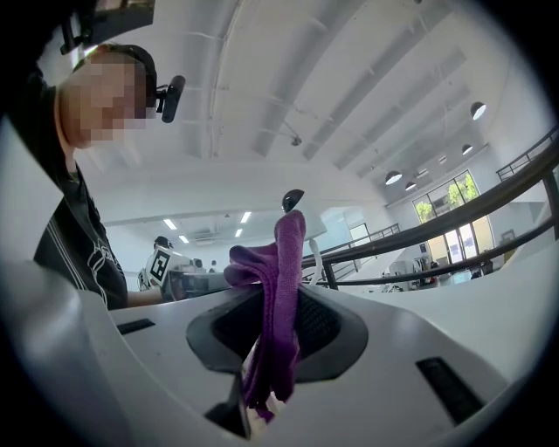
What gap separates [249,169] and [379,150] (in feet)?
15.160

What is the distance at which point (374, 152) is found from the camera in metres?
3.905

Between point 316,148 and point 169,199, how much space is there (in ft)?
12.975

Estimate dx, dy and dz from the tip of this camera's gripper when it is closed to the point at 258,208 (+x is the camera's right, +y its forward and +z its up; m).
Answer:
(-0.467, 2.837, 0.326)

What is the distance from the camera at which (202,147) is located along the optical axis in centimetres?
223.1

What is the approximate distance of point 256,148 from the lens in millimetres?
3013

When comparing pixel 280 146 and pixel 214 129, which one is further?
pixel 280 146

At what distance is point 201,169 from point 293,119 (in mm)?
2356

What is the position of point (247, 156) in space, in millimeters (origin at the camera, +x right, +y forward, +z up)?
(-818, 3102, 1613)

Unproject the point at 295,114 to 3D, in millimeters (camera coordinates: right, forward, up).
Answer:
(352, 2479, 2364)

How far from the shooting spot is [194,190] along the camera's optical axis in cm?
240.3

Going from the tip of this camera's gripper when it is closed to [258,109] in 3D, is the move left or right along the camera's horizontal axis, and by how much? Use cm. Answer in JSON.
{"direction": "left", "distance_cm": 39.9}

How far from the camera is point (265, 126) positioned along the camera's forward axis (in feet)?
8.214

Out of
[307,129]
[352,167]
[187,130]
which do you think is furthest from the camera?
[352,167]

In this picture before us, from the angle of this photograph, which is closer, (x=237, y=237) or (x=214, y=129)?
(x=214, y=129)

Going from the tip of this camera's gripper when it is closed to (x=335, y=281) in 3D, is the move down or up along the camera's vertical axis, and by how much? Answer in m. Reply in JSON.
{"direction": "down", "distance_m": 0.440}

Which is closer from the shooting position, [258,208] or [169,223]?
[258,208]

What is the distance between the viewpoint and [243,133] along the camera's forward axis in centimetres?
246.9

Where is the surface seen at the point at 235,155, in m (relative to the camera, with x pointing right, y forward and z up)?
(-1.091, 2.954, 1.581)

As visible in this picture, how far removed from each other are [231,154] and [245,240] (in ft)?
15.412

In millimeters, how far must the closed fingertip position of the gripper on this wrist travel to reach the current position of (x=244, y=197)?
2908

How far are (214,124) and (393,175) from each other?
457.9 centimetres

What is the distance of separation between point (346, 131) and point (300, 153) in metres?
1.513

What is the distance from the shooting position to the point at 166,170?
2188 millimetres

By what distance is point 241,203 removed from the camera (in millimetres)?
2789

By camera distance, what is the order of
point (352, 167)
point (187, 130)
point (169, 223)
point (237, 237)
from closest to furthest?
1. point (187, 130)
2. point (169, 223)
3. point (352, 167)
4. point (237, 237)

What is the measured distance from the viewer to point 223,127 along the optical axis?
2136 mm
